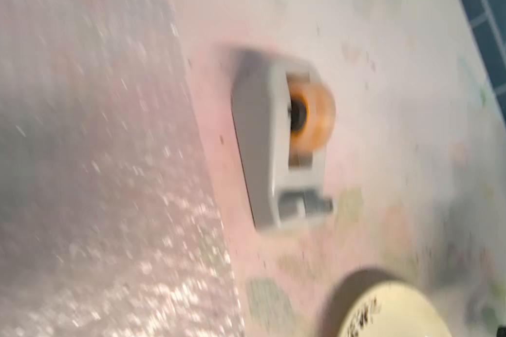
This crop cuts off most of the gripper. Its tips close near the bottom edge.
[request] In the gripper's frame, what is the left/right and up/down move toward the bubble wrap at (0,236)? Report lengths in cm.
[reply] Go 12.5 cm to the left and 2.6 cm down.
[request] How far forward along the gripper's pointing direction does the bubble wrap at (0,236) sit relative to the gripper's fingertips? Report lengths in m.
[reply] 0.071 m along the approach axis.
